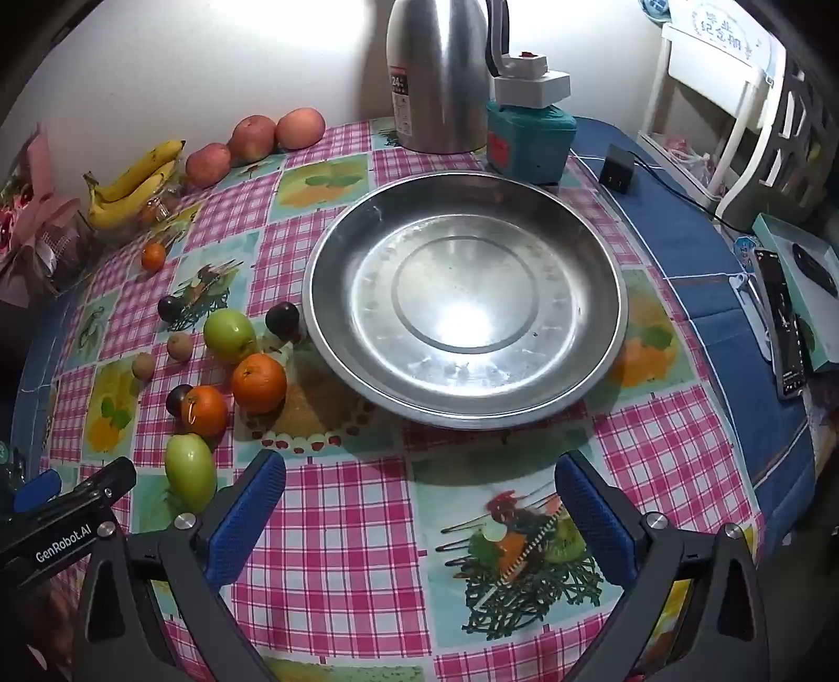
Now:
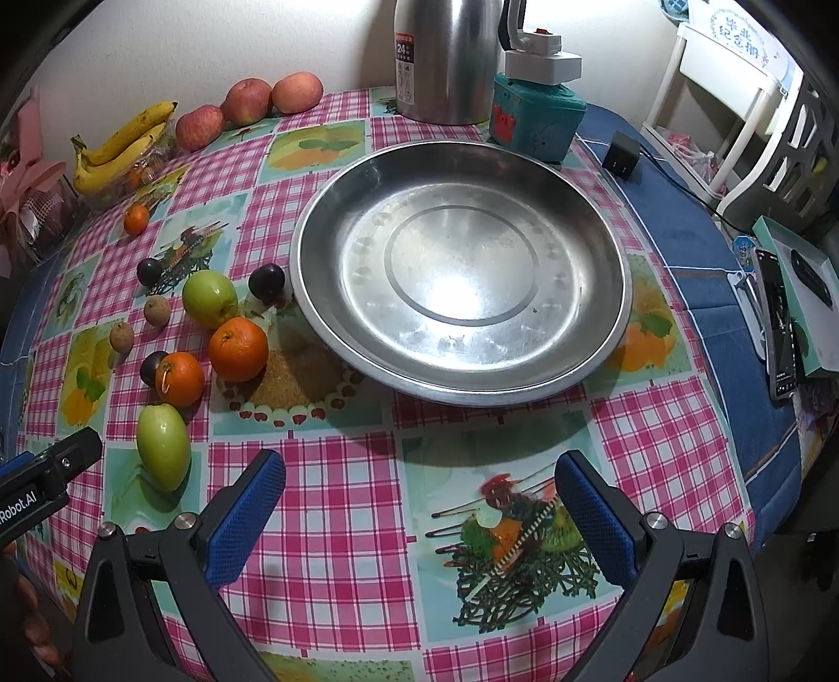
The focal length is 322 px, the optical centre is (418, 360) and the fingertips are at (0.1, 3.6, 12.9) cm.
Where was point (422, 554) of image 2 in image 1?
[432, 567]
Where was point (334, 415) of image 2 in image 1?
[350, 441]
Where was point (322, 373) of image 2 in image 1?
[337, 403]
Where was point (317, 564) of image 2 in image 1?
[335, 577]
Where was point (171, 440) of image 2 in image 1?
[198, 466]
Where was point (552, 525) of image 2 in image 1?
[555, 537]
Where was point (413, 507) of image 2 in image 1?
[423, 523]
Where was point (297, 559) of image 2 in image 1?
[316, 573]
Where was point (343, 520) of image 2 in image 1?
[359, 537]
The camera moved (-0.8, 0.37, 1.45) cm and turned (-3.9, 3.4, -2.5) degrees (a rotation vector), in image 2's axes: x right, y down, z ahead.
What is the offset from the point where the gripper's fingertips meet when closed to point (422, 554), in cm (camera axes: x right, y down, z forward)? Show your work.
Match in image 1: (432, 567)
Lens distortion: too large to triangulate
Estimated depth ≈ 14.3 cm
Right of the camera ≈ 0.2 cm
Down from the camera ≈ 9.9 cm
From the fingertips = (right, down, depth) - fingertips = (0.2, 9.9, 14.3) - (0.1, 3.6, 12.9) = (0.1, 6.3, 1.4) cm
Between the fingers? no
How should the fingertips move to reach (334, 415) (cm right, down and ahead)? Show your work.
Match in image 1: (350, 441)
Lens distortion: small
Without the rotation = (350, 441) rotated by (3.9, -3.4, 2.5) degrees = (328, 416)
Shift in x = 328 - 334 = -6 px, too small to triangulate
Estimated depth ≈ 18.2 cm
Right of the camera ≈ -4.9 cm
Down from the camera ≈ 3.2 cm
From the fingertips = (right, down, depth) - fingertips = (-4.9, 3.2, 18.2) - (0.1, 3.6, 12.9) = (-5.0, -0.4, 5.3) cm
Between the fingers? no
